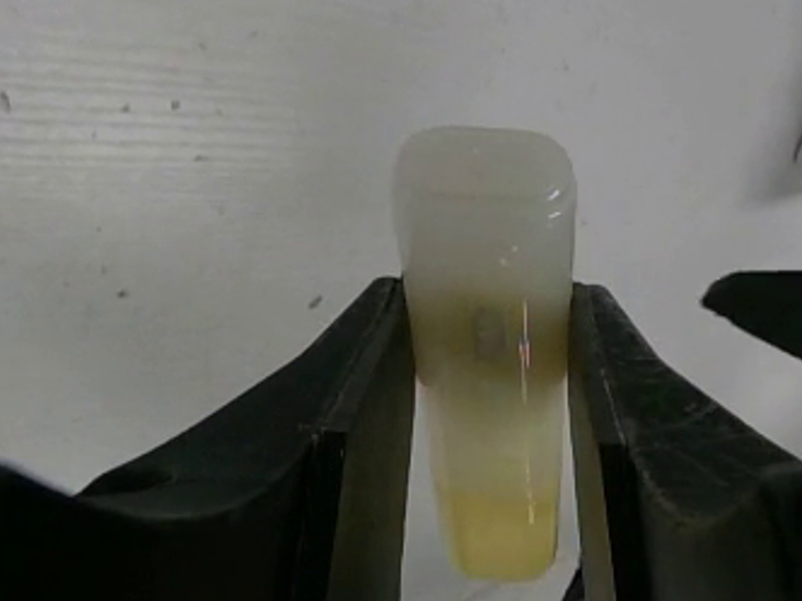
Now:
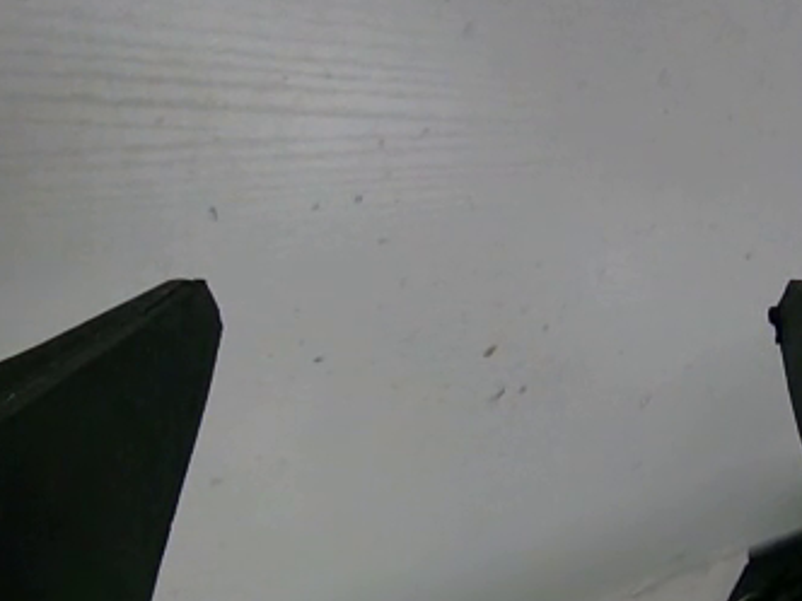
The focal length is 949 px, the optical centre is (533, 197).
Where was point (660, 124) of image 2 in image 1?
[498, 64]
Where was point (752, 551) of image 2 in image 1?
[583, 554]
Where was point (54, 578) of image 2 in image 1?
on the gripper
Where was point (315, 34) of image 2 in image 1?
out of view
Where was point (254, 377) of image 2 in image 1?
[47, 310]
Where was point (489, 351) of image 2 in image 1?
[315, 302]
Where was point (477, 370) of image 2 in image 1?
[301, 323]
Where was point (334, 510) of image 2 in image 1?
hidden
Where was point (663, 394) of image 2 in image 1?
hidden
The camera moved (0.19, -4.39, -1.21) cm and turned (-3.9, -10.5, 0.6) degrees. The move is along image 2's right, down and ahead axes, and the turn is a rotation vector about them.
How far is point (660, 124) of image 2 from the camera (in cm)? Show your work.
Match in image 1: (498, 64)
Lens distortion: small
With the camera's turn undone = (498, 64) rotated by (3.9, 10.5, -0.6) degrees = (672, -5)
Shift in y = -5 - 124 = -129 px
Pixels from centre = -5 - 197 = -202 px
Depth = (focal length * move down - pixels from centre * move ahead) / shift = (949 * (-4.39) - (-202) * (-1.21)) / (-129) = (-4166.11 - 244.42) / (-129) = -4410.53 / (-129) = 34.2 cm
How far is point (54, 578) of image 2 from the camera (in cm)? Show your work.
Match in image 1: it moves with the camera, so can't triangulate
Depth ≈ 10.0 cm
